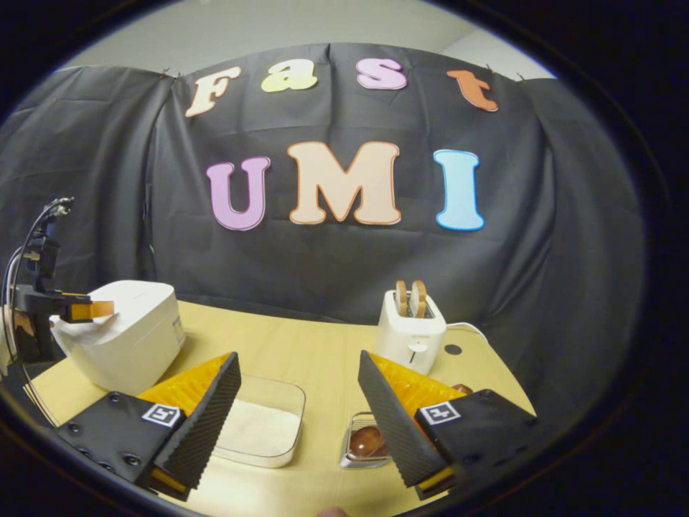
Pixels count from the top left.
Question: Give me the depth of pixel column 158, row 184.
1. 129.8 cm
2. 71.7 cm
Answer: 2

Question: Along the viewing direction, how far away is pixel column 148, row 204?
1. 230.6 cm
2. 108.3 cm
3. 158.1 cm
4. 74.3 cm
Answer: 4

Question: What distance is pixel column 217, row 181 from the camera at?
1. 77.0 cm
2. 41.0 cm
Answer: 1

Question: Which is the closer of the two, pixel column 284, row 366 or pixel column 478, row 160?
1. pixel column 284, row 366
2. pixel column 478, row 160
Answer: 1

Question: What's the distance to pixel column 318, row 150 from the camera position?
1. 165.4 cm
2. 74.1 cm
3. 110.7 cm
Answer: 2

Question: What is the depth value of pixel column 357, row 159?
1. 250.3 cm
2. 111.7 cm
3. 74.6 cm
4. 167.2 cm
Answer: 3

